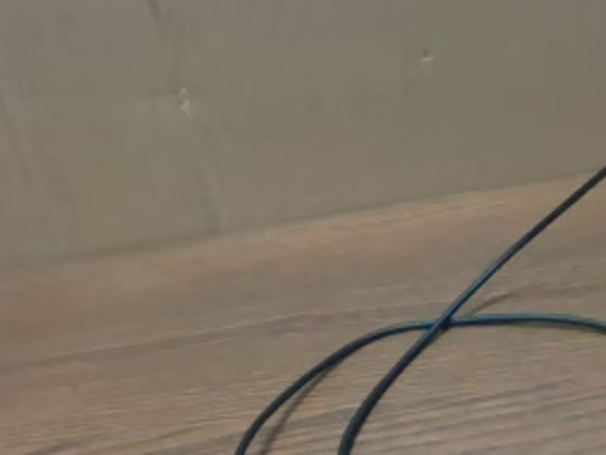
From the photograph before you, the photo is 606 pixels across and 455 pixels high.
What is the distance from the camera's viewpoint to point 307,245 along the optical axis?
605mm

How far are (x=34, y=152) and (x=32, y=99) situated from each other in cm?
4.5

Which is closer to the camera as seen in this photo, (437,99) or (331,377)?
(331,377)

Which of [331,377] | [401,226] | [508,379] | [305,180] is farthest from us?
[305,180]

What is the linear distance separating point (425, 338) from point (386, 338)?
0.088ft

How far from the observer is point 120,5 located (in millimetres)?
604

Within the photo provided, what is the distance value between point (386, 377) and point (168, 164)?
30.6 cm

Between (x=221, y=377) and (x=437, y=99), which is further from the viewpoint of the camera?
(x=437, y=99)

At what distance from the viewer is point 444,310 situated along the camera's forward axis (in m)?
0.478

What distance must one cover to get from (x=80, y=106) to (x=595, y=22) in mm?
407

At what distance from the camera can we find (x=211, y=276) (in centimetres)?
59.6

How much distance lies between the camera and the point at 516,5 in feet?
1.864

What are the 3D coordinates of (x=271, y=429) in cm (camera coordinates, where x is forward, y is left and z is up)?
(41.2, 1.6, -10.7)

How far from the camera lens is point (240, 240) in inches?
25.35

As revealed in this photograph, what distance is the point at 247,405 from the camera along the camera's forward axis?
1.436 ft

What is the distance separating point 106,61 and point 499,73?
1.006 feet

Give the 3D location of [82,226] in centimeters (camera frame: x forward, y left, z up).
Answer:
(68.4, 19.0, 0.1)

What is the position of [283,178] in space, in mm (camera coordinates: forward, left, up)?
(644, 15, 40)

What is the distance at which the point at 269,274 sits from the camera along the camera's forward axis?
578 millimetres

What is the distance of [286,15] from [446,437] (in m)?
0.350

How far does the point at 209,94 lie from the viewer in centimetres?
62.4

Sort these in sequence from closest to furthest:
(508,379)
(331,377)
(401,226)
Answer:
(508,379), (331,377), (401,226)

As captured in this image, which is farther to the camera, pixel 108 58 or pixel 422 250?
pixel 108 58
